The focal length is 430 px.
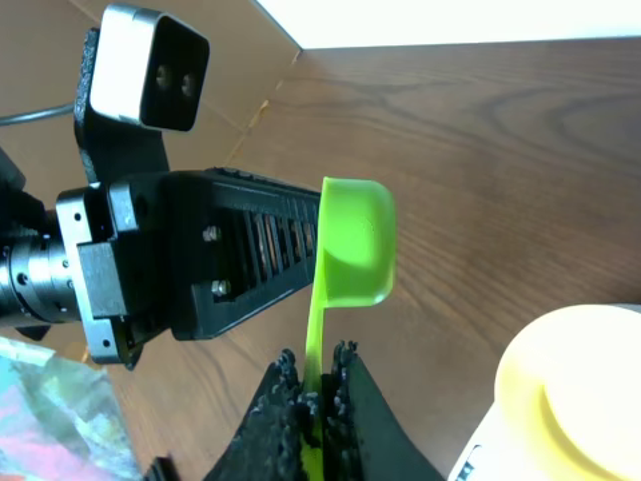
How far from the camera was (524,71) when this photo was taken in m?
0.520

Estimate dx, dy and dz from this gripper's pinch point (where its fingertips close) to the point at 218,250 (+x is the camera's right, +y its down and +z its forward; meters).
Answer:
(-0.035, -0.031, 0.069)

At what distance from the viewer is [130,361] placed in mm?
153

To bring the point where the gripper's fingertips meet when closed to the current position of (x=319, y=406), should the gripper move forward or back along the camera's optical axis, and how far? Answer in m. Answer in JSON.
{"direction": "back", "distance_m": 0.018}

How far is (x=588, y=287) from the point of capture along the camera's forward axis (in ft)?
1.235

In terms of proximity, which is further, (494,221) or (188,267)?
(494,221)

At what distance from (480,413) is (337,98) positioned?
0.557 m

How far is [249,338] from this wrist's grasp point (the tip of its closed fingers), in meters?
0.557

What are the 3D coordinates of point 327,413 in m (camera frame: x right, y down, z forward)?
(0.001, 0.030, 0.076)

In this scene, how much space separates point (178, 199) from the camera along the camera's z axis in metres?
0.159

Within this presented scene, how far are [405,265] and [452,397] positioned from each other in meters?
0.156

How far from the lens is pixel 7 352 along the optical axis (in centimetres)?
80.1

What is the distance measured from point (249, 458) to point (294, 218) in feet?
0.358

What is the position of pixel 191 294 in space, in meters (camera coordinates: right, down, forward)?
(-0.049, 0.021, 0.164)

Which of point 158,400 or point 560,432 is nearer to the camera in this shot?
point 560,432

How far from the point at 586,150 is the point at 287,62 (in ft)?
2.147

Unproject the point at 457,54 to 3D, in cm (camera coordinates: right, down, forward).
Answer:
(19.0, -26.0, 60.8)

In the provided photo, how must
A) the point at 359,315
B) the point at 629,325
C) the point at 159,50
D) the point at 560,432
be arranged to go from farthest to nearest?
1. the point at 359,315
2. the point at 560,432
3. the point at 629,325
4. the point at 159,50

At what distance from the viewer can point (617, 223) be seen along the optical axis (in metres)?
0.384

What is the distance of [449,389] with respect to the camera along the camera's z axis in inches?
16.33

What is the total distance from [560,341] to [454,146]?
291mm

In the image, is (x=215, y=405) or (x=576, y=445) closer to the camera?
(x=576, y=445)

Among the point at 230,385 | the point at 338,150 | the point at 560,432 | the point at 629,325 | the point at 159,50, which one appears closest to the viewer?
the point at 159,50

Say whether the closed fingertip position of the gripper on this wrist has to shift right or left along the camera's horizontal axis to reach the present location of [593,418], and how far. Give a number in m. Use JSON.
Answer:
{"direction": "right", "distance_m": 0.189}

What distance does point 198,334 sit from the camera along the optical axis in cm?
16.5

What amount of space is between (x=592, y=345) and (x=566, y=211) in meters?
0.148

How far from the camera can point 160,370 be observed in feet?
2.460
